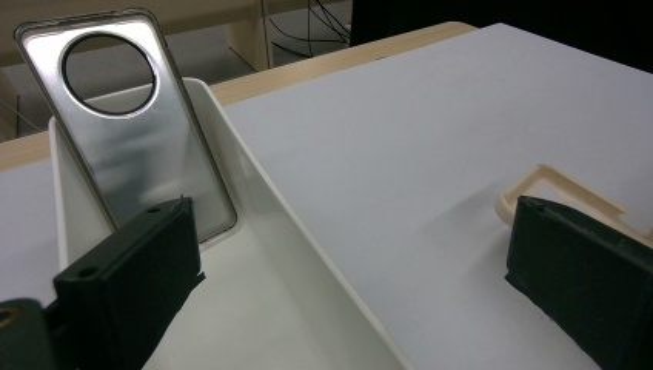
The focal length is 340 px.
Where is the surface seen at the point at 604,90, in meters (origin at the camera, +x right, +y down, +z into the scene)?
(0.359, -0.123, 0.428)

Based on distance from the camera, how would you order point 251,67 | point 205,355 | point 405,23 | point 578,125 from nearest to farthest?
point 205,355, point 578,125, point 405,23, point 251,67

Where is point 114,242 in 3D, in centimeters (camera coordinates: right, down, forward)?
(-4.4, 1.2, 7.0)

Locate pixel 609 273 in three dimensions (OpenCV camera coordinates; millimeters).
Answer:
(57, 18, 66)

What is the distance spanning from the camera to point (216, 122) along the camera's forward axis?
23.2 centimetres

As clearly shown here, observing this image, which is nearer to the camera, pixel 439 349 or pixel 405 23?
pixel 439 349

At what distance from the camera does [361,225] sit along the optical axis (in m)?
0.270

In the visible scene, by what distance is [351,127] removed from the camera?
1.210 ft

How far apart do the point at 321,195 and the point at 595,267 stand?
0.233 m

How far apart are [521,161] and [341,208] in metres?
0.193

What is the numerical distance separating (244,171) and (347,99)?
0.237 m

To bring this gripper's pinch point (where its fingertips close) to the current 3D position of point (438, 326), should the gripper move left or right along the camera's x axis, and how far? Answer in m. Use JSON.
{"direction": "right", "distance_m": 0.062}

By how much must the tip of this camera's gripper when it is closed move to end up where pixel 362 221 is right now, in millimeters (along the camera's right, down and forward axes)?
(20, 22, 160)

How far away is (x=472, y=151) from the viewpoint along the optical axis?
0.341 meters

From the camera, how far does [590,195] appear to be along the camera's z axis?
0.235 m

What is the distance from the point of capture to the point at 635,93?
42.2cm

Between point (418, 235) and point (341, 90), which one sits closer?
point (418, 235)

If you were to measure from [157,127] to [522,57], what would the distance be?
20.24 inches

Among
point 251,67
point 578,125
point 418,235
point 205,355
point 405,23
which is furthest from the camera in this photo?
point 251,67

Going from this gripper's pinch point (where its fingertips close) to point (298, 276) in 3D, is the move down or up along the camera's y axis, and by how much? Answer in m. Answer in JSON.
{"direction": "down", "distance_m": 0.043}

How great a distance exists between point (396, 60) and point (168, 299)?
1.586 feet

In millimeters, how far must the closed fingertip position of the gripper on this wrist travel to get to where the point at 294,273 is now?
90

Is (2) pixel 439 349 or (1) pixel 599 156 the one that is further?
(1) pixel 599 156

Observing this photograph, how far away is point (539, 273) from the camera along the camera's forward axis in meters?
0.083

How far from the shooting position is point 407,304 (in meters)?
0.223

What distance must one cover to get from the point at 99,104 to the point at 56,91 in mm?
23

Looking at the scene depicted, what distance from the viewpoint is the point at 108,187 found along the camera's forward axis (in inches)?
8.55
